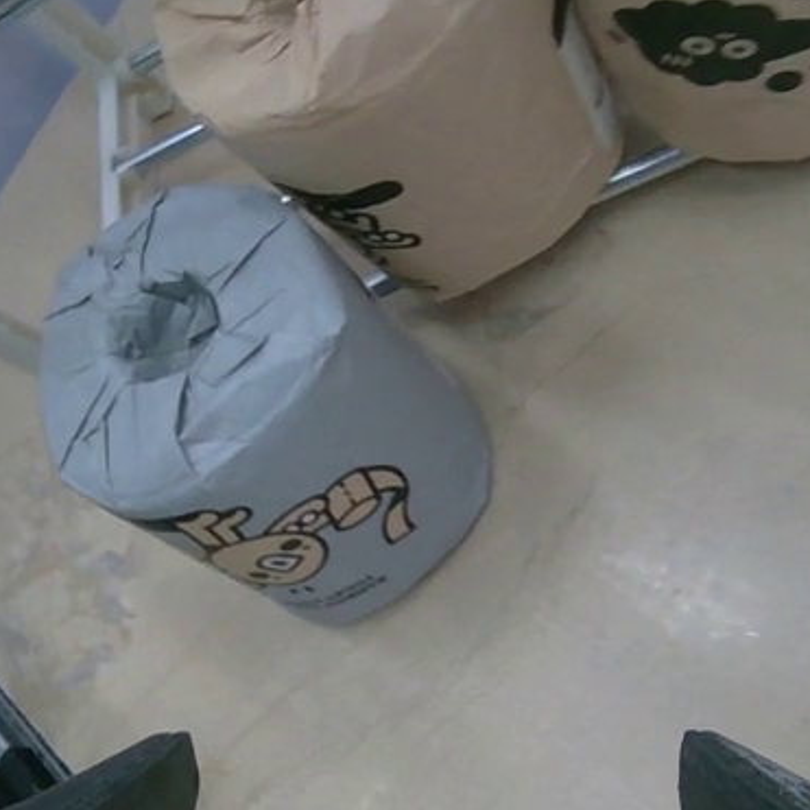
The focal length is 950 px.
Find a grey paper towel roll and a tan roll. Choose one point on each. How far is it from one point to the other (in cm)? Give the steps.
Grey paper towel roll: pixel (256, 422), depth ≈ 23.3 cm
Tan roll: pixel (398, 88), depth ≈ 23.0 cm
Gap in the image plane ≈ 8.8 cm
Depth gap = 23.3 - 23.0 = 0.3 cm
Total distance = sqrt(gap in the image plane^2 + depth gap^2) = sqrt(8.8^2 + 0.3^2) = 8.8 cm
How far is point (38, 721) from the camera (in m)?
0.406
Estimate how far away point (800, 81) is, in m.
0.260
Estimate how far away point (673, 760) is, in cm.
28.9
